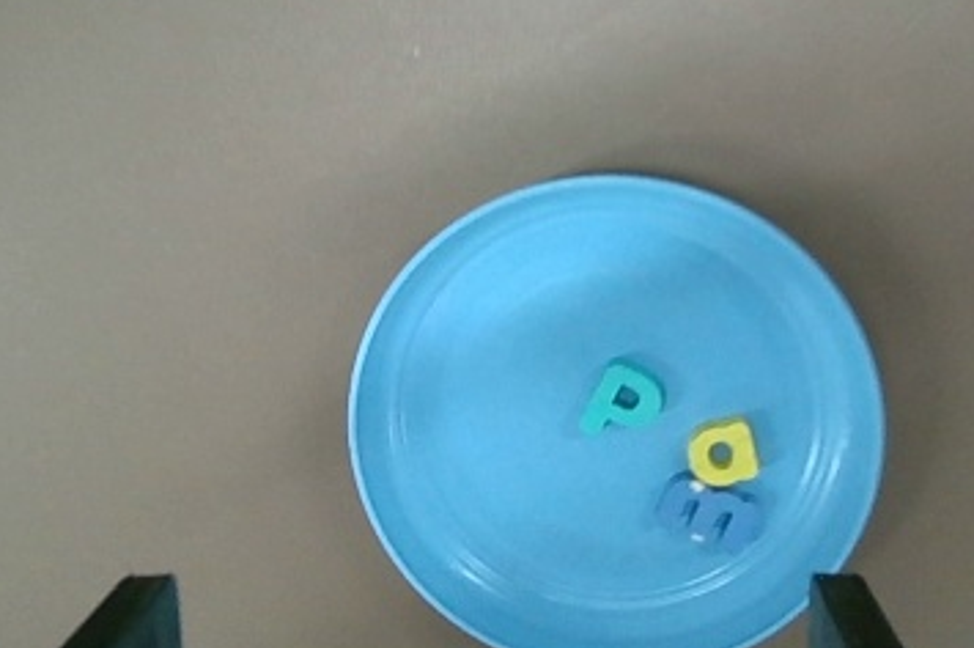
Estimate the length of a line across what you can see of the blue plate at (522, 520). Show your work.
Real size: about 19.5 cm
Edges: (352, 426), (882, 426)
Size in pixels = 882 - 352 = 530 px
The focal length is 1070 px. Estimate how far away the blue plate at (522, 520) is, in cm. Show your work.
Depth = focal length * real size / size in pixels = 1070 * 19.5 / 530 = 39.4 cm
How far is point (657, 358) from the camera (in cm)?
40.5
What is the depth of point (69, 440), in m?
0.438
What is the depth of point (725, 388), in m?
0.404
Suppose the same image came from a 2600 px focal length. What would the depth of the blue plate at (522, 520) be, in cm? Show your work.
Depth = focal length * real size / size in pixels = 2600 * 19.5 / 530 = 95.7 cm
